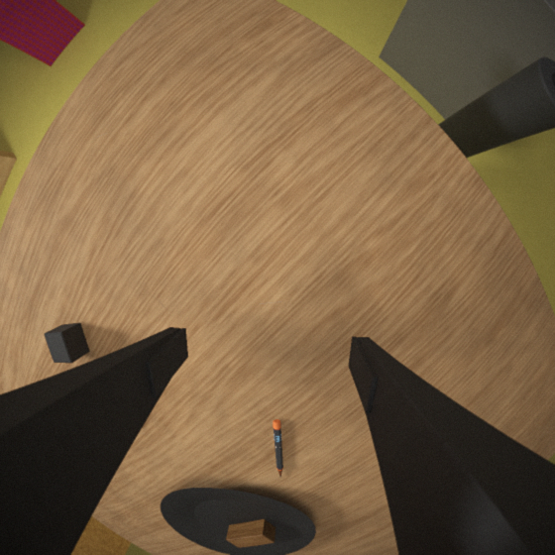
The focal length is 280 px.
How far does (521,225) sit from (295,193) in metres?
1.468

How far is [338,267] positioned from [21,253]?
1.221 feet

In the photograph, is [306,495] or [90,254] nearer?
[90,254]

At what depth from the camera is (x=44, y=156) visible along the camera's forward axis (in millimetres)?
219

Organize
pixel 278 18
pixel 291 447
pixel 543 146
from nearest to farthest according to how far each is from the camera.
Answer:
1. pixel 278 18
2. pixel 291 447
3. pixel 543 146

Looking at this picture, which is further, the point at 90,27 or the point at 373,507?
the point at 90,27

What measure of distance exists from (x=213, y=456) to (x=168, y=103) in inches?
14.70

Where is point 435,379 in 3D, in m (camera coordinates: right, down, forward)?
(0.161, 0.104, 0.238)

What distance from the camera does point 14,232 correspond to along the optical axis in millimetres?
238

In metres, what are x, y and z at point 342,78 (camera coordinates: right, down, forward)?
(0.057, -0.173, 0.195)

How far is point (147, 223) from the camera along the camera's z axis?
227 mm

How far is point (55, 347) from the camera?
22.0 cm

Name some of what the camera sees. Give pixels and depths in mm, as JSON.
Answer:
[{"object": "block", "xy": [251, 533], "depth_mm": 266}, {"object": "pencil", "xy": [277, 445], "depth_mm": 253}, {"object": "plate", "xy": [235, 507], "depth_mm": 284}, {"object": "cube", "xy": [66, 343], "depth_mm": 221}]

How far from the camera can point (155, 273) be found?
9.23 inches

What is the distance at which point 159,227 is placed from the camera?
22.7 centimetres

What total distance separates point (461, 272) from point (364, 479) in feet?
0.872

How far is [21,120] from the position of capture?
1035mm

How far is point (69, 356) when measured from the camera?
22.2 centimetres
